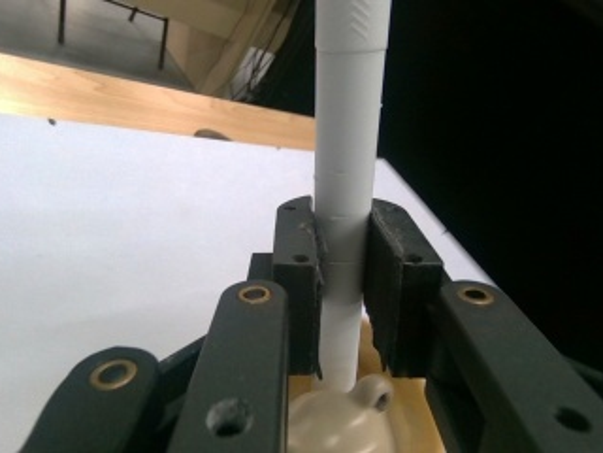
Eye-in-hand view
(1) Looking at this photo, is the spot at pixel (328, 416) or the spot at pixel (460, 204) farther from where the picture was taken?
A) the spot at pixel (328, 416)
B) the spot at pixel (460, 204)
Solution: B
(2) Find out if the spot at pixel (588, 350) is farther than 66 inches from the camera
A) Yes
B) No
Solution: B
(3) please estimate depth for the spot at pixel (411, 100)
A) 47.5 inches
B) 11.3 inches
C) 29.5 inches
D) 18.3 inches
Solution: A
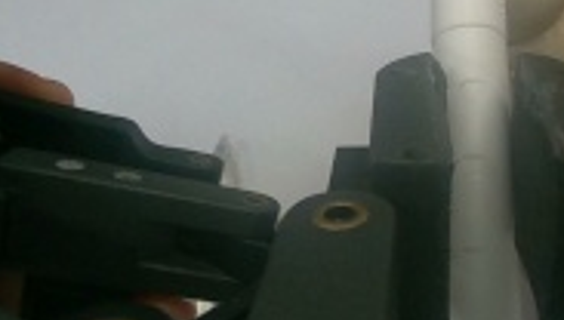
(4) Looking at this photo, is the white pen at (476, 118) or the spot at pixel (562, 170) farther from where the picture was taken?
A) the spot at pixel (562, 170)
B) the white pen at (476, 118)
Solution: B
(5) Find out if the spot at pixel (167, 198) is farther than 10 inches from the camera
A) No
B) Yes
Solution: A
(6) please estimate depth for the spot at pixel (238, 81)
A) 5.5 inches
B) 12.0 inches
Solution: B
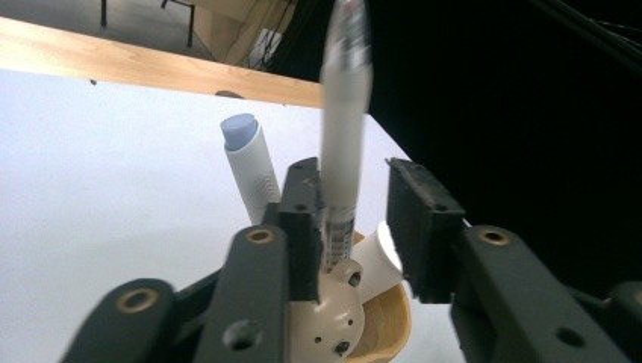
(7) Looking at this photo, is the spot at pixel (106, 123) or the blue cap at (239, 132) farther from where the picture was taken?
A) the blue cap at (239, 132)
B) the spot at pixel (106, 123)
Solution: B
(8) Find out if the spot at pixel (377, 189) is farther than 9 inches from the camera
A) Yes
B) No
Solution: A
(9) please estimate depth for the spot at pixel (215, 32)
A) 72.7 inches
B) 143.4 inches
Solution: A
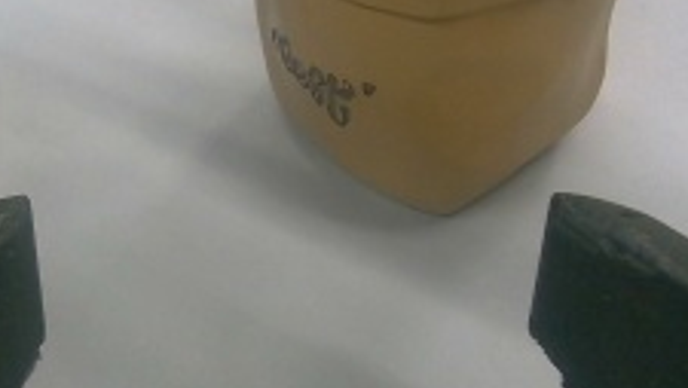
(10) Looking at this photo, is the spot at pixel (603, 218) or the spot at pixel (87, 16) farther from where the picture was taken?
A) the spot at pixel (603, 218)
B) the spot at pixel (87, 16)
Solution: B
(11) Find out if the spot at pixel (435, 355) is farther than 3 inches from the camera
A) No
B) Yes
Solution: B
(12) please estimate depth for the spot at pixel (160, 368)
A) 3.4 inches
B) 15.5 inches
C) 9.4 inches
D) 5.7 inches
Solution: D
